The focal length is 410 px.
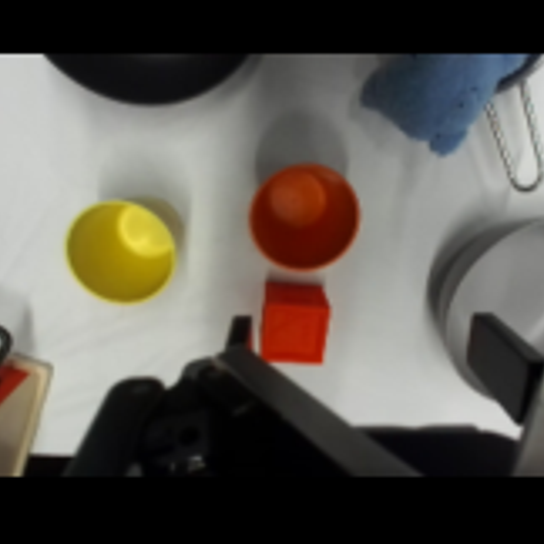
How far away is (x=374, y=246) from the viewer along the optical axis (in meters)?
0.381

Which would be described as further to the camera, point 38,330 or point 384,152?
point 38,330

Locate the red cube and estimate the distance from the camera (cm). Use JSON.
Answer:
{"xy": [297, 320], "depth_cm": 35.2}

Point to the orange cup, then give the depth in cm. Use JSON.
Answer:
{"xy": [303, 216], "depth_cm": 36.7}

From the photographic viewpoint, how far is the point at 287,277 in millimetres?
388

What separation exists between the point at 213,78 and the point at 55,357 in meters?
0.307

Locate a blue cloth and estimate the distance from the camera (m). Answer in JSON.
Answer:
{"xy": [438, 99], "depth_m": 0.253}

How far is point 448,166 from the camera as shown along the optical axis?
35.9 centimetres

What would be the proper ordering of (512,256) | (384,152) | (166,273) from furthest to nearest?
(512,256), (384,152), (166,273)

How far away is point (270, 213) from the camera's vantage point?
0.363m

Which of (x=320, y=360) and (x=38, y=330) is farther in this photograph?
(x=38, y=330)

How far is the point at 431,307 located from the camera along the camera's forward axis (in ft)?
1.324

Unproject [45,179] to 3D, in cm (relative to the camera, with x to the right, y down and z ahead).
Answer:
(-19.5, -8.0, 35.3)

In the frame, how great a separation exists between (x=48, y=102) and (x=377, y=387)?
0.406 meters

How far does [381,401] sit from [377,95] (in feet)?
1.016

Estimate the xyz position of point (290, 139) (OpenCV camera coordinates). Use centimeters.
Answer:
(1.6, -11.4, 34.8)

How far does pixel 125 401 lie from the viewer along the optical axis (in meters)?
0.097

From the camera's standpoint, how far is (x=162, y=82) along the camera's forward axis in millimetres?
306

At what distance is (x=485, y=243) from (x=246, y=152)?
0.214m

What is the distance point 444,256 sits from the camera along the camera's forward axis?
38.6 cm
